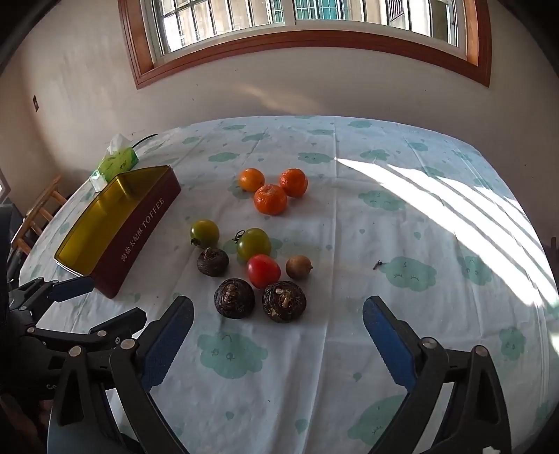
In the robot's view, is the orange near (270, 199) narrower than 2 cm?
nope
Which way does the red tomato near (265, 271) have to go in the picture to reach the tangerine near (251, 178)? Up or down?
up
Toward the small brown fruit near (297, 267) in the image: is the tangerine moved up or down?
down
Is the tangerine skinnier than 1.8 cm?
nope
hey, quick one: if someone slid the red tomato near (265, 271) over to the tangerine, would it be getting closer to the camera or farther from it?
farther
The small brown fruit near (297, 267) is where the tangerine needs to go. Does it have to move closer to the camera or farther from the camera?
closer
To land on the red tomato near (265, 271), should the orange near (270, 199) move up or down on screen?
down
